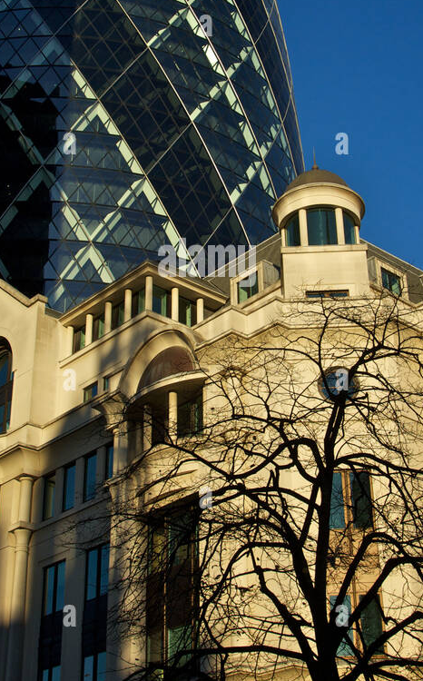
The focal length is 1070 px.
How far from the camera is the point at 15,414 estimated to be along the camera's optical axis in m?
36.5

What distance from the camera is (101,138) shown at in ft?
205

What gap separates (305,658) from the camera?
47.4 feet

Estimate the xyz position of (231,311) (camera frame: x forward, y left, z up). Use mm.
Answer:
(30008, -549, 807)

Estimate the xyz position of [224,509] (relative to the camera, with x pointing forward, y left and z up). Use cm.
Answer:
(2153, -26, -339)

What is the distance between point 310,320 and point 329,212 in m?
6.08

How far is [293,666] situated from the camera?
23601 mm

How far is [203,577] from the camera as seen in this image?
16.8 meters

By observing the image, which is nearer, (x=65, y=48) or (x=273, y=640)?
(x=273, y=640)

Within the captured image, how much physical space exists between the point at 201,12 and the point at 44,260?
74.8 feet

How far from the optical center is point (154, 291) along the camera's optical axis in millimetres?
35272

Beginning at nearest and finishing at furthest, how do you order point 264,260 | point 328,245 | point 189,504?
point 189,504
point 328,245
point 264,260

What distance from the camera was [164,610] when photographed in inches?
855

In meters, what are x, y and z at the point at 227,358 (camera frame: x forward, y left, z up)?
(27.50, -0.41, -0.45)

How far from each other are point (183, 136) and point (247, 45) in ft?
42.4

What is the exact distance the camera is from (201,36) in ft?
227

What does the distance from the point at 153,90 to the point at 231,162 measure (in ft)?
21.5

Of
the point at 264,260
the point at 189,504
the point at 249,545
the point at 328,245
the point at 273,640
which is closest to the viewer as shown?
the point at 249,545

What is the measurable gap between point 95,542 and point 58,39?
42963 mm

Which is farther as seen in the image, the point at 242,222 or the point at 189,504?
the point at 242,222

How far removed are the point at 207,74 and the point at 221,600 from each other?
50.9m

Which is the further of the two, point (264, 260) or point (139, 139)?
point (139, 139)

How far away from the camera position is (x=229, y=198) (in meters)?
64.4
